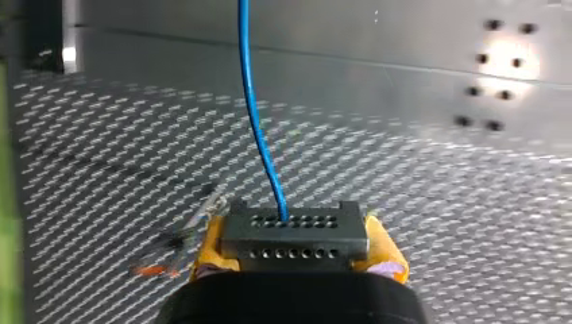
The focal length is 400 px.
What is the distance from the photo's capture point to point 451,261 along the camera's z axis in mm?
458

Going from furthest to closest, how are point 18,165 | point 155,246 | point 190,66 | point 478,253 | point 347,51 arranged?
1. point 18,165
2. point 478,253
3. point 190,66
4. point 347,51
5. point 155,246

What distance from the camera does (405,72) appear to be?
395 mm

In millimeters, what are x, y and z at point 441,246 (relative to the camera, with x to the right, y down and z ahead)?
(171, 81, 454)

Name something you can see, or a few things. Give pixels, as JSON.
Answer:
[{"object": "cable", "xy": [252, 101]}]

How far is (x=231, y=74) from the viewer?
0.418 metres

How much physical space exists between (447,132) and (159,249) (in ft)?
0.970

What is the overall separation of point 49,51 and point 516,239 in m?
0.537

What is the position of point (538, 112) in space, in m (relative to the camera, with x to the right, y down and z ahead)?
(0.242, -0.058, 0.393)

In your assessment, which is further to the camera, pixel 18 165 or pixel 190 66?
pixel 18 165

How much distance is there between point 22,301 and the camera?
0.559m

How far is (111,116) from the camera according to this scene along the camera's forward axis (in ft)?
1.478

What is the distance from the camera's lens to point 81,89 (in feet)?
1.459

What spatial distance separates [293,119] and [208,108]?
9.2 cm

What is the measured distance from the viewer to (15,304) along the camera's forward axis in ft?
1.845

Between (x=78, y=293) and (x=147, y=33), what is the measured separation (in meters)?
0.354

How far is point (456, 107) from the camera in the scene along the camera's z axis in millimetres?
400

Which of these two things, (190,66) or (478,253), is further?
(478,253)
